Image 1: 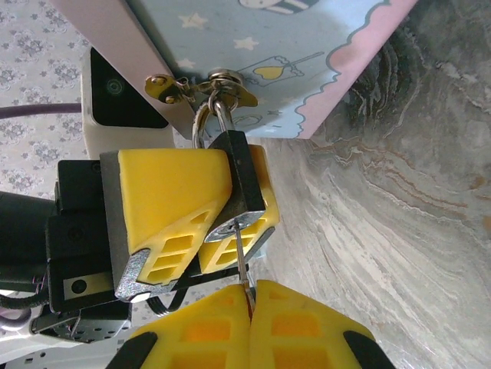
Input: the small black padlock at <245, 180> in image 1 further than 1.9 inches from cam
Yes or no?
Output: yes
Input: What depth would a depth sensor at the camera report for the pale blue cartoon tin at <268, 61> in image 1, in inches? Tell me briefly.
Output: It's 3.6 inches away.
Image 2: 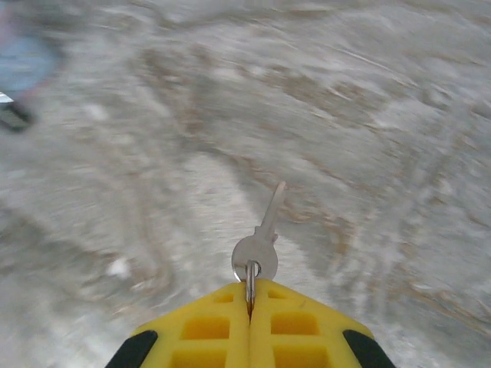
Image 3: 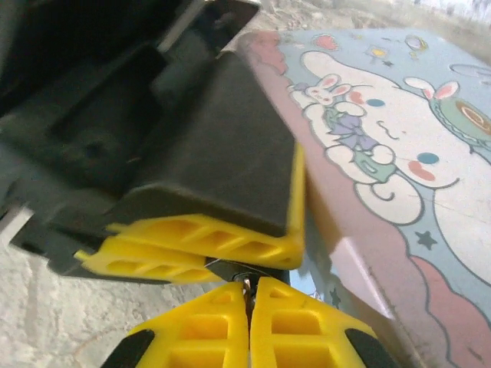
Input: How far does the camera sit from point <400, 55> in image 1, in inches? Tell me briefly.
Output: The camera is 4.7 inches from point <400, 55> in image 1.
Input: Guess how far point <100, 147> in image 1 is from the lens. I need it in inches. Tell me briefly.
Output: It's about 5.5 inches away.
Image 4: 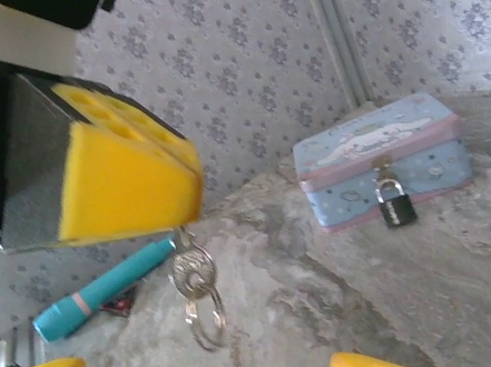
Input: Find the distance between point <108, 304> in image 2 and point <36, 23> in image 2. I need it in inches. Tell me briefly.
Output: 15.7 inches or so.
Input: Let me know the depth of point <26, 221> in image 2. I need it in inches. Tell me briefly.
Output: Roughly 12.4 inches.
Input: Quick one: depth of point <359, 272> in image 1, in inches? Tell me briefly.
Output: About 6.6 inches.
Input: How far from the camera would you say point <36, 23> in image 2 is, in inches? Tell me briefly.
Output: About 16.3 inches from the camera.
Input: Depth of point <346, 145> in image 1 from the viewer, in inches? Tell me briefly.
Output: Roughly 6.7 inches from the viewpoint.
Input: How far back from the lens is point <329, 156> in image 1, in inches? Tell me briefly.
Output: About 7.6 inches from the camera.
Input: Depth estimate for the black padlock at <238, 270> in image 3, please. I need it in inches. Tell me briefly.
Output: Maybe 3.6 inches.
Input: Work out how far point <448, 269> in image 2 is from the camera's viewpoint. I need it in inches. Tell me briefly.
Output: It's 8.6 inches away.
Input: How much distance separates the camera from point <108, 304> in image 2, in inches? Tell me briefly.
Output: Somewhere near 10.5 inches.
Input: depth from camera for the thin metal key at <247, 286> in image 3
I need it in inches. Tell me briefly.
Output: Approximately 3.4 inches.
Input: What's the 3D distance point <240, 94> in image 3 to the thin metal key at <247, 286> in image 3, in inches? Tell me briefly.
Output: Straight line: 2.2 inches.
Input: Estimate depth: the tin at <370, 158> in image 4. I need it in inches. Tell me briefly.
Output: It's 18.4 inches away.
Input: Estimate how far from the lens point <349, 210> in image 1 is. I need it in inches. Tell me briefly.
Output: 6.8 inches from the camera.
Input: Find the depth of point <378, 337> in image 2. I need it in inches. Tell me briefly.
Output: Roughly 8.5 inches.
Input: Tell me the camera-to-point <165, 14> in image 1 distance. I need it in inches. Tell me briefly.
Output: About 2.8 inches from the camera.
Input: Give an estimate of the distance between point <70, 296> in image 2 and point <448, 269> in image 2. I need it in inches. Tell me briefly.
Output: Estimated: 12.7 inches.
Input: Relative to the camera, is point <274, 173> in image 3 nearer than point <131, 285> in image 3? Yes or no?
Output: yes
